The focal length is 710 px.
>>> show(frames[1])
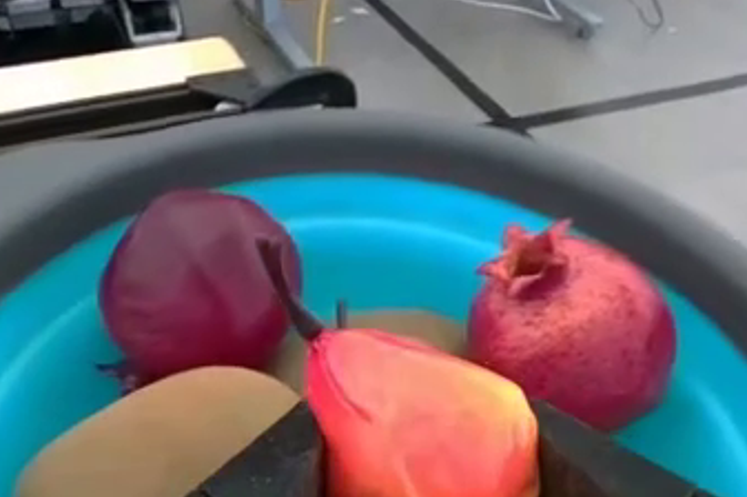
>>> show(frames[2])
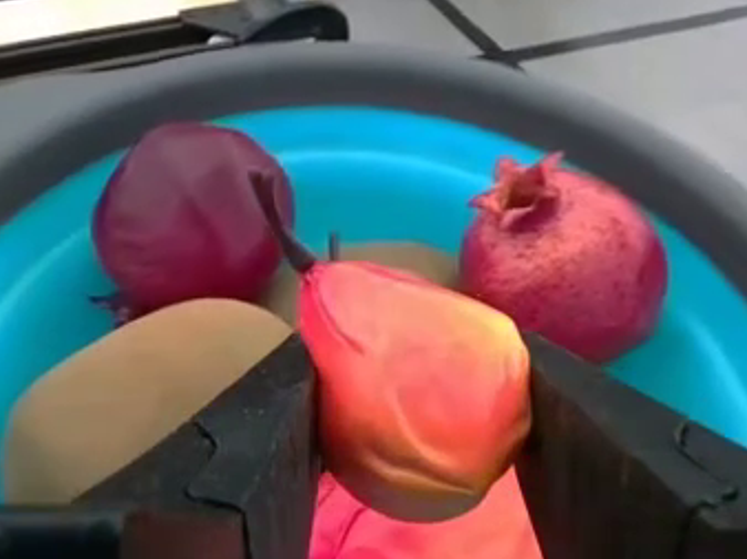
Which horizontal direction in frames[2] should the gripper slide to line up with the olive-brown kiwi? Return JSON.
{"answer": "left"}
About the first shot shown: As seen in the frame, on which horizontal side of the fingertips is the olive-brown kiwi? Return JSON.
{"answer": "left"}
